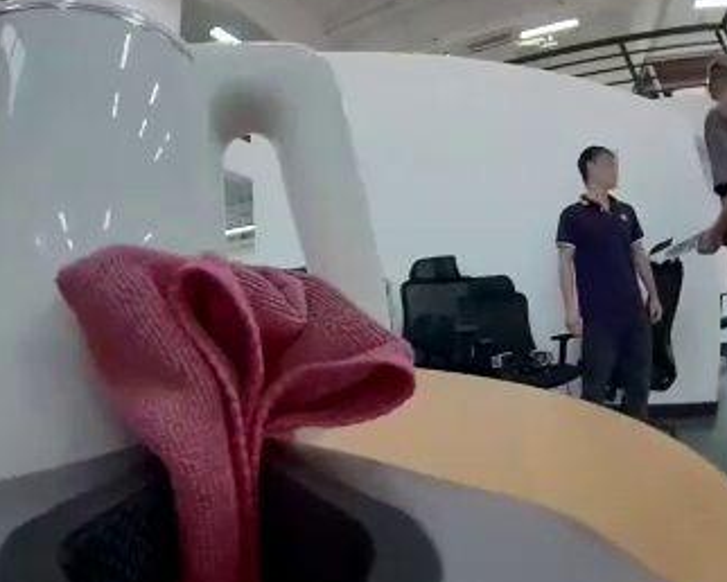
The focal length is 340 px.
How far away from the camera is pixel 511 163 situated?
8.708 ft

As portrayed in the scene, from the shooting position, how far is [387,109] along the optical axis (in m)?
2.98

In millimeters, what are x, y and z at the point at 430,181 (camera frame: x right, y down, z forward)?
(570, -873, 2860)

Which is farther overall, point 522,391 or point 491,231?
point 491,231

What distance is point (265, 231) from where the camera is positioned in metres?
3.50

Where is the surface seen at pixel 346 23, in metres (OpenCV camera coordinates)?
(0.063, -4.949, 5.577)

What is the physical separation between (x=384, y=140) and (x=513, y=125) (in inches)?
41.59

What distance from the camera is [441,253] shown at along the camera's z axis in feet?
9.26

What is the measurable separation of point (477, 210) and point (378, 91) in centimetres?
141.5

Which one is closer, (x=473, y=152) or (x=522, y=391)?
(x=522, y=391)

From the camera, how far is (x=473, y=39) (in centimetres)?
604.7

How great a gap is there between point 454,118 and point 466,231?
93.2cm

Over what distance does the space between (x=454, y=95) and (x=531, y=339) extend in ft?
6.44

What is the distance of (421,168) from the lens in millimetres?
2882

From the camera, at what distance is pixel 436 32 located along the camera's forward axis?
6.10 metres

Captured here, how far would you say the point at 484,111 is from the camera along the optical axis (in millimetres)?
2706

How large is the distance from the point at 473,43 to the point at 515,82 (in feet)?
15.82

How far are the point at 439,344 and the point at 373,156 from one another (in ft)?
5.58

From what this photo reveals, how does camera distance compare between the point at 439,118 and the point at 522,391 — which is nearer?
the point at 522,391

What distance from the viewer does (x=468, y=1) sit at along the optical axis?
533.2cm

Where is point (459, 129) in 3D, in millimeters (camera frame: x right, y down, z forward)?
(840, -1273, 2773)
